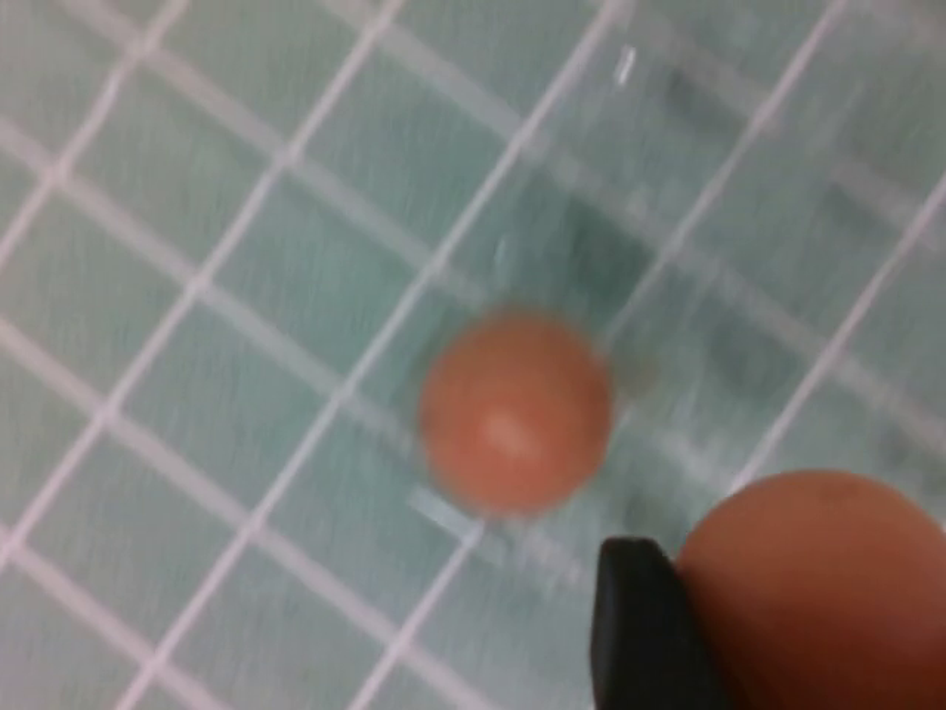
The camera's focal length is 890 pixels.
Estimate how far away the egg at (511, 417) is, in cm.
19.4
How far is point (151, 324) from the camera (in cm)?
23.9
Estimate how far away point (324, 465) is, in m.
0.235
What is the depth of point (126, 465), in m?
0.236
